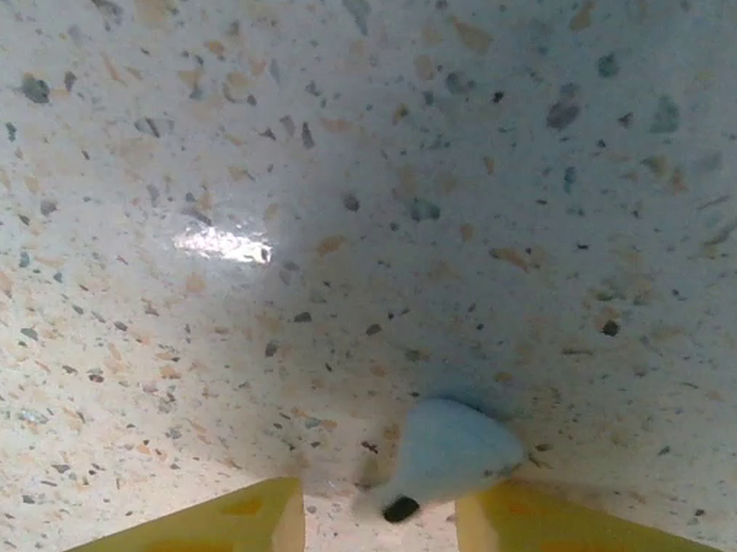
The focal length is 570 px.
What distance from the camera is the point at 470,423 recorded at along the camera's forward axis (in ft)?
0.254

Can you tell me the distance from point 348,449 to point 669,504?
4.8cm

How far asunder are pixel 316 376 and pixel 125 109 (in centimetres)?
4.4

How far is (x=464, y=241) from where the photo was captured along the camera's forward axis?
0.068 meters

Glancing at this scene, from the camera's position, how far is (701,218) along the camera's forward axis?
0.061 metres

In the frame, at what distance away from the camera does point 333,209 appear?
2.75 inches

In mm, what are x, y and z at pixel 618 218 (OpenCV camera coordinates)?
(28, -6, 63)

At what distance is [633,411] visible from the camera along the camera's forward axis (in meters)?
0.074

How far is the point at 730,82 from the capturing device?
5.4 centimetres

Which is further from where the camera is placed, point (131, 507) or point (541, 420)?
point (131, 507)

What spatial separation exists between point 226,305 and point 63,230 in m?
0.025

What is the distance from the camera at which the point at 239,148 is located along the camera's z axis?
0.069 meters

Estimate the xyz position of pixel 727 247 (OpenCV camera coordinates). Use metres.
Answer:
(0.039, -0.003, 0.061)

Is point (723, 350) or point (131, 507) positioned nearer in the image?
point (723, 350)

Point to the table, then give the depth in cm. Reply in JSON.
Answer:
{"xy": [345, 115], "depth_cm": 6.4}

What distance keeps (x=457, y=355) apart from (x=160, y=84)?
0.050 m

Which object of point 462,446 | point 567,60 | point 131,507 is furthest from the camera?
point 131,507

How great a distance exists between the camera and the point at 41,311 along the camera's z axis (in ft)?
0.295
